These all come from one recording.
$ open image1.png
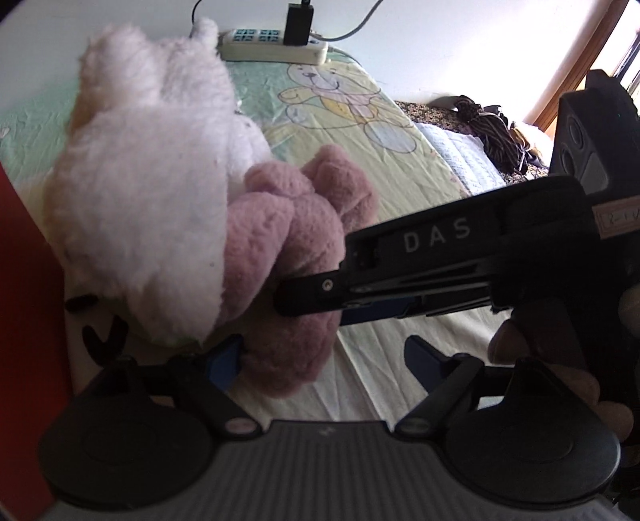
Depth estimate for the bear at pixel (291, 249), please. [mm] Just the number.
142

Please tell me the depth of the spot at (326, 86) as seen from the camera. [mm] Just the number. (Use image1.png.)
360

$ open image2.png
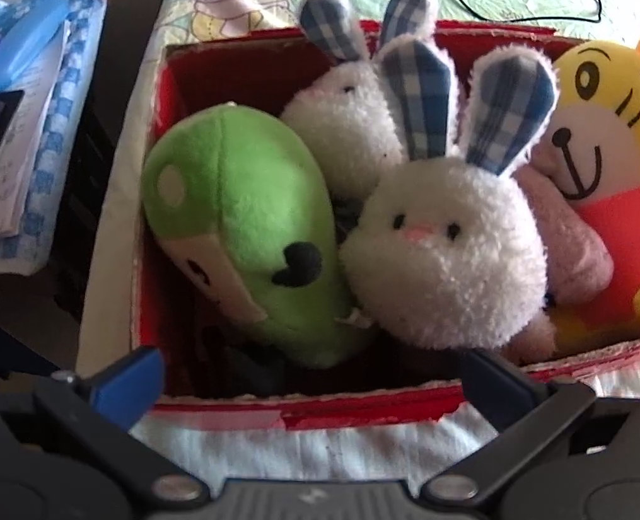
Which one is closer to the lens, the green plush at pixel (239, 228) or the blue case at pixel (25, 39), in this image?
green plush

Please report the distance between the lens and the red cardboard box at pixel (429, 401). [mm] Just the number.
163

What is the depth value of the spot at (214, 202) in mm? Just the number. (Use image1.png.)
80

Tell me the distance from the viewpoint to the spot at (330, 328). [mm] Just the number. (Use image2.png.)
193

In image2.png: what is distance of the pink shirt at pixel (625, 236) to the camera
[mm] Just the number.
195

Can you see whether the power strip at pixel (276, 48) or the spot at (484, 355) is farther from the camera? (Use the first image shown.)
power strip at pixel (276, 48)

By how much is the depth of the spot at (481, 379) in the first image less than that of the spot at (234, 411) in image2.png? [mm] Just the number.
72

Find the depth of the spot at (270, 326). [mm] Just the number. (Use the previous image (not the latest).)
136

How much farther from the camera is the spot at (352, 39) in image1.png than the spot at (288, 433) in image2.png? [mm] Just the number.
201

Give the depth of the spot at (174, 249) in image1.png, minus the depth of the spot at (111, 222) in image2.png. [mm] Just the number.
-270

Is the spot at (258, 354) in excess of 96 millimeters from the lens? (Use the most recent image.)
Yes.

